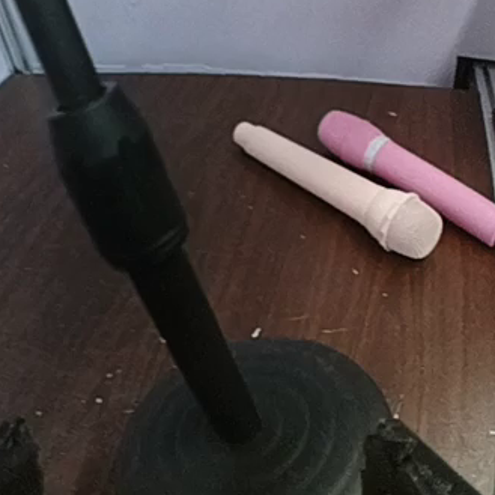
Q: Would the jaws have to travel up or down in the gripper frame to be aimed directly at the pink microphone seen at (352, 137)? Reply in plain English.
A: For pointing at the pink microphone seen at (352, 137), the required vertical shift in the end effector's frame is down.
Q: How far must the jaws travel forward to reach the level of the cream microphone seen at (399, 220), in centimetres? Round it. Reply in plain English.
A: Along the gripper's pointing direction, the cream microphone seen at (399, 220) lies ahead of the fingertips by 26 centimetres.
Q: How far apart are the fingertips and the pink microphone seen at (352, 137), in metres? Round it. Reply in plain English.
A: The pink microphone seen at (352, 137) is located 0.40 metres from the end effector's fingertips.
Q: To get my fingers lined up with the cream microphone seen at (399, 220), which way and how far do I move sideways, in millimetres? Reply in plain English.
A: The lateral move that lines the hand up with the cream microphone seen at (399, 220) is 150 millimetres right.
